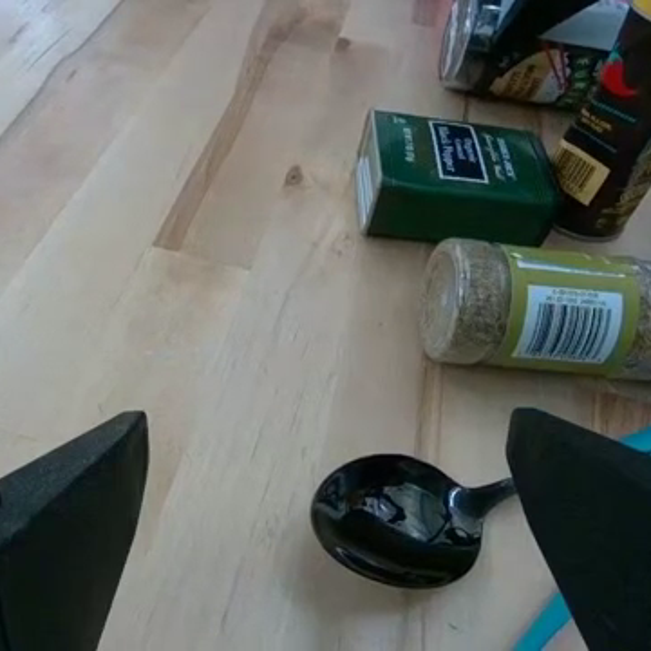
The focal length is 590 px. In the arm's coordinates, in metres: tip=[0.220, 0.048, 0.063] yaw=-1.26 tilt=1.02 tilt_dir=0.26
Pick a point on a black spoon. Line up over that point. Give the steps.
Black spoon: at (398, 518)
Where the gripper would land: (286, 564)
Error right in the image ~ 0.028 m
Error up in the image ~ 0.007 m
Image right, in the arm's axes = (cos(yaw), sin(yaw)) = (cos(-1.26), sin(-1.26)) = (0.306, -0.952)
Image up, in the arm's axes = (-sin(yaw), cos(yaw)) = (0.952, 0.306)
Move = error right * image right + error up * image up = 0.028 * (0.306, -0.952) + 0.007 * (0.952, 0.306) = (0.015, -0.025) m
Target = tip + move = (0.220, 0.048) + (0.015, -0.025) = (0.235, 0.023) m
Length of the move = sqrt(0.015**2 + (-0.025)**2) = 0.029 m
Lined up before the move (within 0.02 m)? 0.029 >= 0.02, so no
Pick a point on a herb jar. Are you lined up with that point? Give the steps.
Herb jar: at (579, 313)
Where the gripper would land: (286, 564)
Error right in the image ~ 0.095 m
Error up in the image ~ 0.073 m
Image right, in the arm's axes = (cos(yaw), sin(yaw)) = (cos(-1.26), sin(-1.26)) = (0.306, -0.952)
Image up, in the arm's axes = (-sin(yaw), cos(yaw)) = (0.952, 0.306)
Move = error right * image right + error up * image up = 0.095 * (0.306, -0.952) + 0.073 * (0.952, 0.306) = (0.099, -0.068) m
Target = tip + move = (0.220, 0.048) + (0.099, -0.068) = (0.319, -0.020) m
Length of the move = sqrt(0.099**2 + (-0.068)**2) = 0.120 m
Lined up (within 0.02 m)? 0.120 >= 0.02, so no
